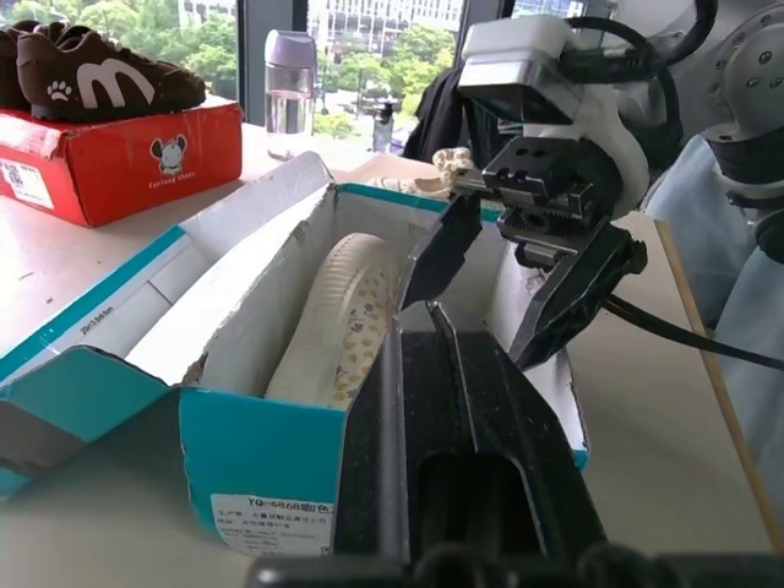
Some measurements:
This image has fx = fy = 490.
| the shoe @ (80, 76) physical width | 63 mm |
